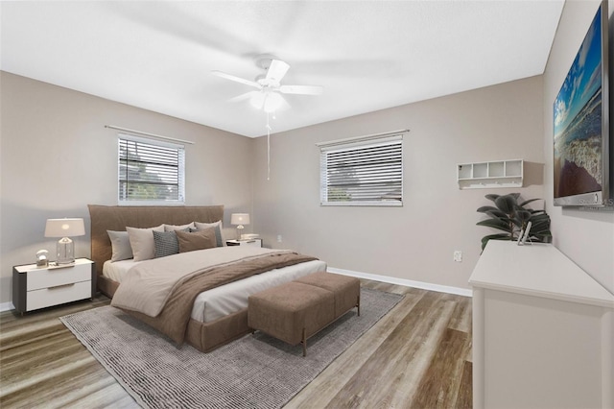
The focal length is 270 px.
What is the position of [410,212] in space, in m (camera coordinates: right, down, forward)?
(1.50, 0.12, 3.96)

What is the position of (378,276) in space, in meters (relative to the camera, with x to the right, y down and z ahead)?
(1.11, 1.11, 4.26)

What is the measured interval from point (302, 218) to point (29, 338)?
149 inches

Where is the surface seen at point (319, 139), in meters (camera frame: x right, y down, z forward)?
(0.23, -1.17, 4.95)

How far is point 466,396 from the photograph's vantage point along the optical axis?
5.50ft

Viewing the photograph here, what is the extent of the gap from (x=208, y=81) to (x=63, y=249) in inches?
104

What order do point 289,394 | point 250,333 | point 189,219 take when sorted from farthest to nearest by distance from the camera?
point 189,219 → point 250,333 → point 289,394

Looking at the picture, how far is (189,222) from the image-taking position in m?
4.57

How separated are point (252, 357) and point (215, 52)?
2.72 m

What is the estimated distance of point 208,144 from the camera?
16.7 ft

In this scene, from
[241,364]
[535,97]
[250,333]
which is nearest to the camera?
[241,364]

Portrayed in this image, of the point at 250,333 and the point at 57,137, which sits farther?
the point at 57,137

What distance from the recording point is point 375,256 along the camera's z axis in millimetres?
4285

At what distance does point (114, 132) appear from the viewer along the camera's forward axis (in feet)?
12.8

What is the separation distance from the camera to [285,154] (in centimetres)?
543

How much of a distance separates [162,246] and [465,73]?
418 cm

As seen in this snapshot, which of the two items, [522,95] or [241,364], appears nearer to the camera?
[241,364]

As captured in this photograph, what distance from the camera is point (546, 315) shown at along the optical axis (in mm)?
1071

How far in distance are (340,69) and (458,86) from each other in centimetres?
158

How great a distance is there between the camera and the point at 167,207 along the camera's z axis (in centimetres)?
434

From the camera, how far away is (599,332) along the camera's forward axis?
0.98m

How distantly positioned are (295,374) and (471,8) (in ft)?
9.67

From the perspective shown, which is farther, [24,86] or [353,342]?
[24,86]
